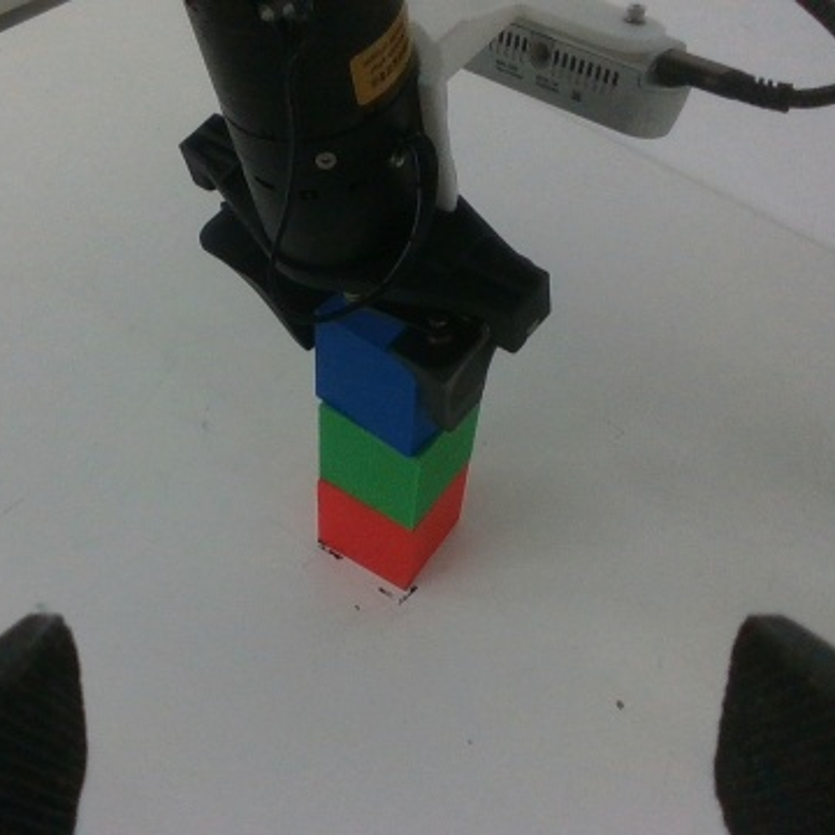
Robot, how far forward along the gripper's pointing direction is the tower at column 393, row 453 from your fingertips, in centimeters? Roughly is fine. About 28 cm.
